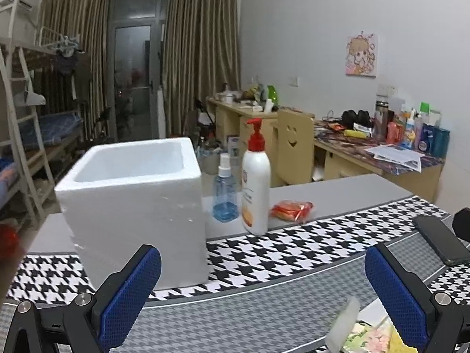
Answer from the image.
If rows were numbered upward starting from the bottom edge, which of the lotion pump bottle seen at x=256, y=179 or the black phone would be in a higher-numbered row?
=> the lotion pump bottle
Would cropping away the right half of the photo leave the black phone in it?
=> no
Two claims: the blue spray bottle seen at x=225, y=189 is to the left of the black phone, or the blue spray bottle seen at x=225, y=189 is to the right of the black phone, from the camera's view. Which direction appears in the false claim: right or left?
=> right
